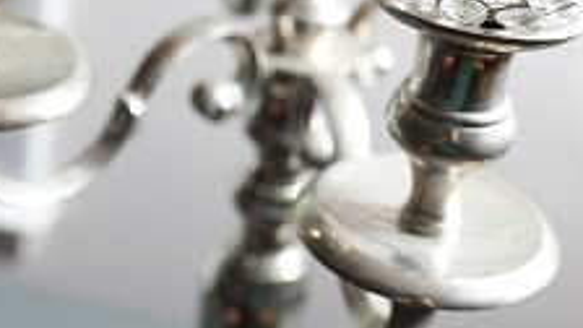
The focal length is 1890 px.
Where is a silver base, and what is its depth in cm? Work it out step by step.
Position in the image: (417, 261)
Endpoints: (298, 209), (558, 264)
Apparent size = √((558 - 298)² + (264 - 209)²) = 266 px
Actual size ≈ 9.1 cm
Distance from the camera = focal length · actual size / apparent size = 1890 · 9.1 / 266 = 64.7 cm
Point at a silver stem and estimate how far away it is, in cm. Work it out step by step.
Position in the image: (448, 126)
Endpoints: (425, 235), (469, 45)
Apparent size = √((469 - 425)² + (235 - 45)²) = 195 px
Actual size ≈ 6.6 cm
Distance from the camera = focal length · actual size / apparent size = 1890 · 6.6 / 195 = 64.0 cm
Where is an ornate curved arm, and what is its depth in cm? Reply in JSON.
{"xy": [118, 121], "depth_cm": 74.6}
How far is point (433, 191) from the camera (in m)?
0.658
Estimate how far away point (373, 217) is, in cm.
65.8
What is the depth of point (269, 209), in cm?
81.2
